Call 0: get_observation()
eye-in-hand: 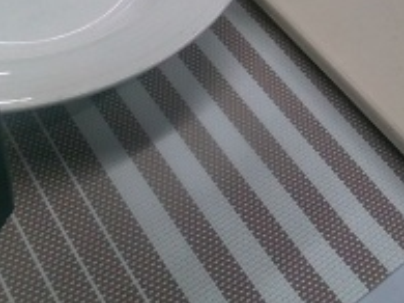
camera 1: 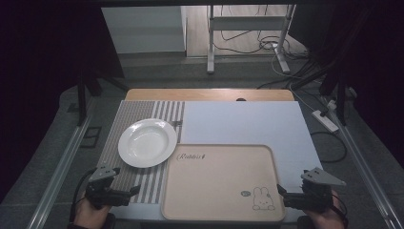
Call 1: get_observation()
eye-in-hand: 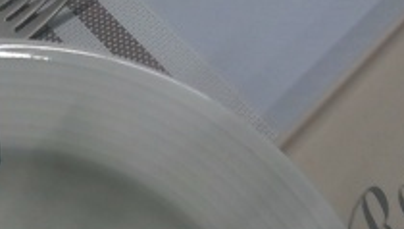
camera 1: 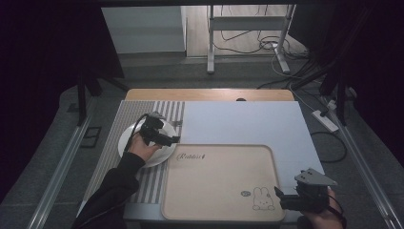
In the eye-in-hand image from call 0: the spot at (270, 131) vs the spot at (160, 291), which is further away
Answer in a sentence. The spot at (270, 131) is the more distant one.
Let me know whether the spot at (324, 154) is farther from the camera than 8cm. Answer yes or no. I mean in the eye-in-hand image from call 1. yes
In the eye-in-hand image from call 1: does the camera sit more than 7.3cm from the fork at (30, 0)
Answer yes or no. yes
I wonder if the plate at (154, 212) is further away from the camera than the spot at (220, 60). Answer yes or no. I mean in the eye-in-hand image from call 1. no
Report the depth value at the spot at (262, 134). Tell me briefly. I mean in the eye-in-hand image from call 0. Looks like 19.1cm.
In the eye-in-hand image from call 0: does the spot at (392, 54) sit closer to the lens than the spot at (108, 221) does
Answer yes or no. no
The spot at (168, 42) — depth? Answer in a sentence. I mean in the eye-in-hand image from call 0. Its depth is about 16.8cm.
